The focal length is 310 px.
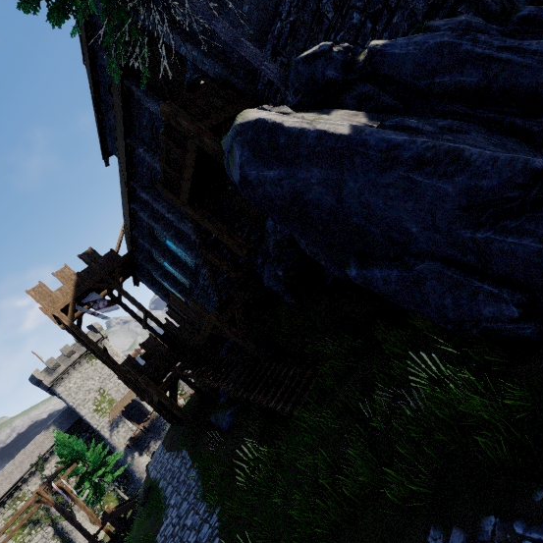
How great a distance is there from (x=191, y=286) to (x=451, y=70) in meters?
20.2

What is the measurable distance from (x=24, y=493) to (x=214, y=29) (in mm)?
59747

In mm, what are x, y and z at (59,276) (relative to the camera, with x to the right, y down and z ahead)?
(-14991, 311, 21533)

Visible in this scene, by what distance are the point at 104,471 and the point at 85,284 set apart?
2147cm

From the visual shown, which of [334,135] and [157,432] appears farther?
[157,432]

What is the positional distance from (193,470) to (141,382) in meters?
5.11

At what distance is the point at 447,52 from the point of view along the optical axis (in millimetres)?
4675

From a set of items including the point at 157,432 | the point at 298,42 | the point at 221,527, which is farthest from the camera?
the point at 157,432

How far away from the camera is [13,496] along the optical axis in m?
41.7

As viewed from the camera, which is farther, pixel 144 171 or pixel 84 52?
pixel 84 52

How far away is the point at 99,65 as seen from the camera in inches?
695

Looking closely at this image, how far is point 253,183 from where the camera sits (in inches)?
218

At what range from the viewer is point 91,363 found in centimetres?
4932

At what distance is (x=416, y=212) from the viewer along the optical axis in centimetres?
444

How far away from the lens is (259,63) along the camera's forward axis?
6472 millimetres

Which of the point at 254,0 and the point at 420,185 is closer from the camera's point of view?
the point at 420,185

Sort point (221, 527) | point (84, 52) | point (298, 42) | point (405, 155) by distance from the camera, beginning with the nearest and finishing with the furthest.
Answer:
point (405, 155), point (298, 42), point (221, 527), point (84, 52)

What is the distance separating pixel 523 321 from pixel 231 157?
5.56m

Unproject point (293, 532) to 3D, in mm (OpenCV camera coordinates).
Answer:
(439, 5532, 6881)

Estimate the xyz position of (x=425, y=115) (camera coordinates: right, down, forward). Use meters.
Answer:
(2.52, -2.57, 5.19)

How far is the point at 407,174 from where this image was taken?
4.08m

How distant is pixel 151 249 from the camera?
2165 cm

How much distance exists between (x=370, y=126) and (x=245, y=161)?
2.05 metres
